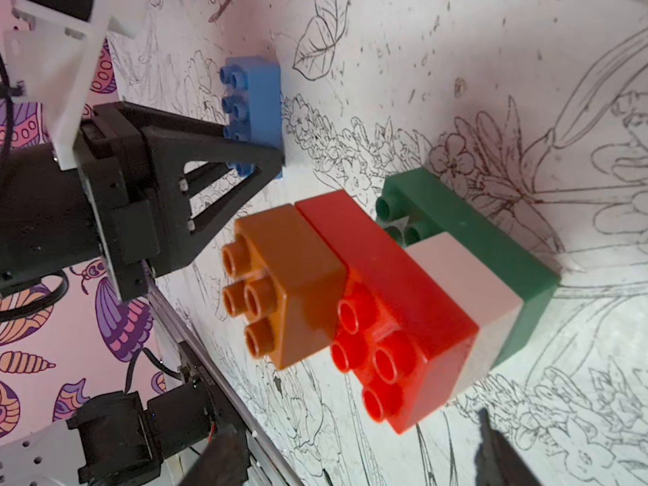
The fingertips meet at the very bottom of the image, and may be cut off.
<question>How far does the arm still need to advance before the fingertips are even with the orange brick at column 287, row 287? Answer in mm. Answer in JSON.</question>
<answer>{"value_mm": 33}</answer>
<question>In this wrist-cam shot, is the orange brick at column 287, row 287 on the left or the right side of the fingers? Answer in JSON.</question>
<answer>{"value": "left"}</answer>
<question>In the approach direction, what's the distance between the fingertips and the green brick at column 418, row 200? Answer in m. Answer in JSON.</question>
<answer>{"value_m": 0.081}</answer>
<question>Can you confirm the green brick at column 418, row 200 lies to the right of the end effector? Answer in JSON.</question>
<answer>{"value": true}</answer>
